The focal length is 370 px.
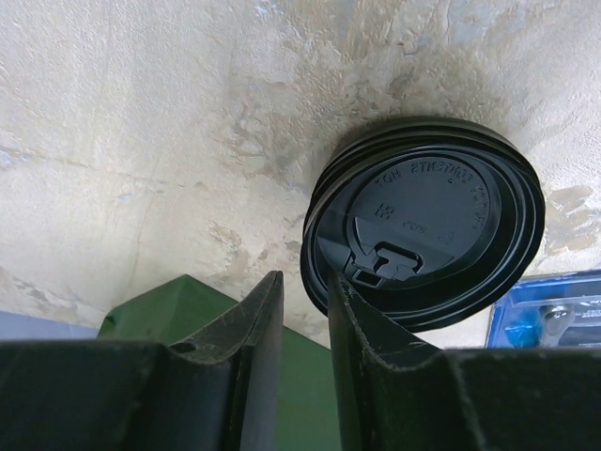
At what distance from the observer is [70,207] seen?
199 millimetres

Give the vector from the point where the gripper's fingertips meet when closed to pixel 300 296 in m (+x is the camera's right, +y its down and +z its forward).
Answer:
(-0.004, 0.029, 0.117)

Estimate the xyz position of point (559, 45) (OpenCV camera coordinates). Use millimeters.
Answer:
(81, -60, 118)

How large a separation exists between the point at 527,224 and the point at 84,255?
249 mm

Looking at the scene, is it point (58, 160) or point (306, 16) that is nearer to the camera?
point (306, 16)

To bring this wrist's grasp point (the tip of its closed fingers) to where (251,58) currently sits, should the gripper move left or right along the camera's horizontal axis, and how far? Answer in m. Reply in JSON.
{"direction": "left", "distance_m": 0.018}

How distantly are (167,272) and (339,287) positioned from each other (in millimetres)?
168

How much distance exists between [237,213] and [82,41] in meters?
0.098

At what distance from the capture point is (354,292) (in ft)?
0.371

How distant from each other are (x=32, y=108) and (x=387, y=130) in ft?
0.465

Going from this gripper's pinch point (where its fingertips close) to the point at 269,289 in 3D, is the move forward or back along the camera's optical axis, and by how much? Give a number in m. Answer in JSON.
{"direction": "back", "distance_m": 0.034}

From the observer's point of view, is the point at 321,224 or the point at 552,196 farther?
the point at 552,196

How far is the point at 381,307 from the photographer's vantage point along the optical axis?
172mm

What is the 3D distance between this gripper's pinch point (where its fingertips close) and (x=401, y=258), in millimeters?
43

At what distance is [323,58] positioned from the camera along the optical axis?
0.126 meters

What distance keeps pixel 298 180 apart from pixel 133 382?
145mm

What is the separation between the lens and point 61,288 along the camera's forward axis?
27.9 centimetres

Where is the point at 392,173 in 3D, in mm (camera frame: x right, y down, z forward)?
(31, -21, 134)

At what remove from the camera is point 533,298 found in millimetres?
239

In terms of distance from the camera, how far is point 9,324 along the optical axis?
0.363 meters

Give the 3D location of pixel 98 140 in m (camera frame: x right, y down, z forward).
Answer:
(-0.091, -0.040, 0.160)

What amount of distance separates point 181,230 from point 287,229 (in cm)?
6.1

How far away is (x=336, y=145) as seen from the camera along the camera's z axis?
15.5 centimetres

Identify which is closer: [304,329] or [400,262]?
[400,262]

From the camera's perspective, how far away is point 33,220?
0.690ft

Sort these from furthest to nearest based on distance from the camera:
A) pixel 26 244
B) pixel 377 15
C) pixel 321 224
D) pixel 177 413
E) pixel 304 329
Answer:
pixel 304 329
pixel 26 244
pixel 321 224
pixel 377 15
pixel 177 413

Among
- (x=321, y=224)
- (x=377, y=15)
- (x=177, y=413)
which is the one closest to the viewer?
(x=177, y=413)
